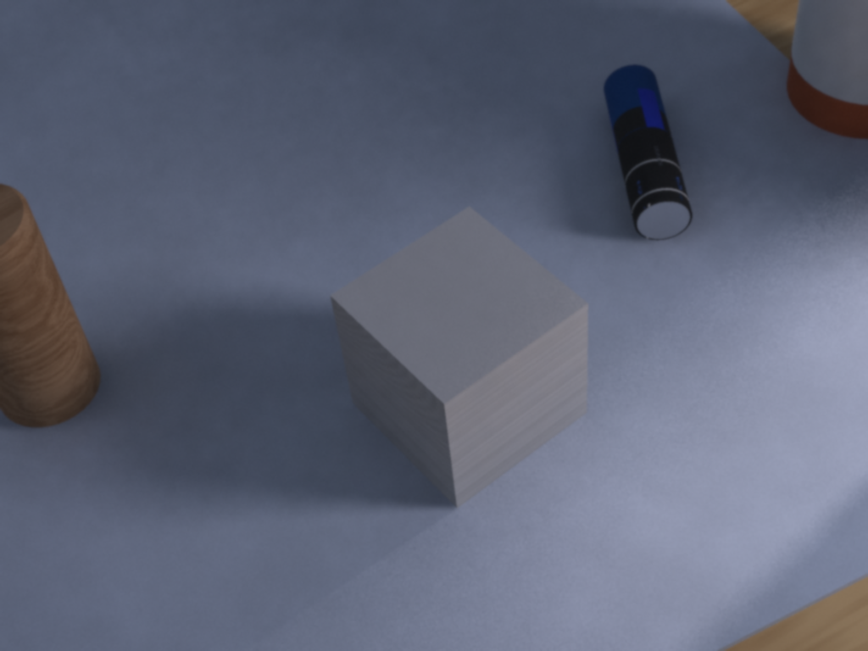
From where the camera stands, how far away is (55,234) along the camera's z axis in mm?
459

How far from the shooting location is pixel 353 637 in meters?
0.36

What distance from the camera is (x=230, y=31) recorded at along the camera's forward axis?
521 mm

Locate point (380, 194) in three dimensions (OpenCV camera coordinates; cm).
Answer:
(-1.8, -4.4, 45.9)

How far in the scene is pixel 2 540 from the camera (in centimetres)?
38.3

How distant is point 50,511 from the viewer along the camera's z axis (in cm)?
38.8

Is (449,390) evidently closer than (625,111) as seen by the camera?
Yes

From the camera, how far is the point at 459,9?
0.52m

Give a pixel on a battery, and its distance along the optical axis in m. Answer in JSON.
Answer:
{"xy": [647, 153], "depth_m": 0.435}

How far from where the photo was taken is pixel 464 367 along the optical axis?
34.8 cm

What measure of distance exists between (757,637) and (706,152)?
176mm

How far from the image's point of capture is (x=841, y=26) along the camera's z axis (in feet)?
1.41

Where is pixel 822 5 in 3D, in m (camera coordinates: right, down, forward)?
(0.122, -0.100, 0.430)

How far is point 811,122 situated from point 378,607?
0.23 metres

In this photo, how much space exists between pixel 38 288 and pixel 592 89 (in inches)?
8.32

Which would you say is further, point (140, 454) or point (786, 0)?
point (786, 0)

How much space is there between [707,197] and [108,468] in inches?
8.14

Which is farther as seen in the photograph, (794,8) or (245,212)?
(794,8)
